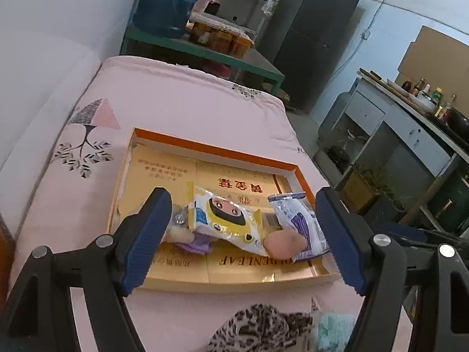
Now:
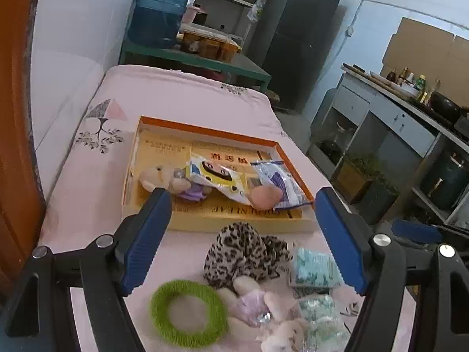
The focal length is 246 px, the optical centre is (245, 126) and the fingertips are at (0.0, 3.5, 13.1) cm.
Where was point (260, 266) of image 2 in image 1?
[278, 345]
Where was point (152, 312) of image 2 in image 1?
out of view
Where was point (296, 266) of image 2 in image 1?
[318, 335]
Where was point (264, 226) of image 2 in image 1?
[281, 285]
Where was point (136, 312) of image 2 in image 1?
out of view
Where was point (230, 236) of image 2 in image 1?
[248, 323]
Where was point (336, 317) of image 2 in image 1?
out of view
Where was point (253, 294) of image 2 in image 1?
out of view
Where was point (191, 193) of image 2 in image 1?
[194, 246]
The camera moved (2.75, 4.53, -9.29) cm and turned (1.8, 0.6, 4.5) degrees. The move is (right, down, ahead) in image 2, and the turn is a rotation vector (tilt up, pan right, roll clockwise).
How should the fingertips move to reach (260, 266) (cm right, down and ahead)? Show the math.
In image 1: (278, 345)
Lens distortion: too large to triangulate
Depth by eye ≈ 24.4 cm
Right of the camera ≈ 1.7 cm
Down from the camera ≈ 15.8 cm
From the fingertips = (right, down, depth) - fingertips = (1.7, 15.8, 24.4) - (0.0, 3.5, 13.1) = (1.7, 12.3, 11.3) cm
Between the fingers? no
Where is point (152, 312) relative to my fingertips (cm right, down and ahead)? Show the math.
In image 1: out of view, so can't triangulate
Depth by eye ≈ 16.6 cm
Right of the camera ≈ -8.6 cm
Down from the camera ≈ 17.3 cm
From the fingertips = (right, down, depth) - fingertips = (-8.6, 17.3, 16.6) - (0.0, 3.5, 13.1) = (-8.6, 13.8, 3.5) cm
Between the fingers? no
